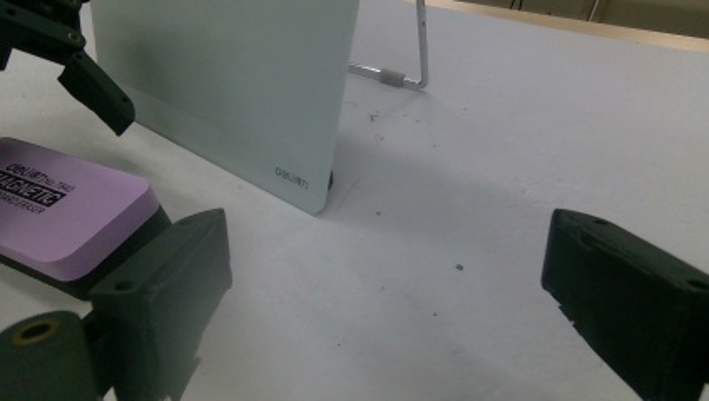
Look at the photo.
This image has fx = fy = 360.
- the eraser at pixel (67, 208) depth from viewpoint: 14.9 cm
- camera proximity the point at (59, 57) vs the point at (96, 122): the point at (59, 57)
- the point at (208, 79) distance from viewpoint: 19.5 cm
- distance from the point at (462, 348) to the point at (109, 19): 27.9 cm
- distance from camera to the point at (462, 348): 13.3 cm
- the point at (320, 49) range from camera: 15.2 cm
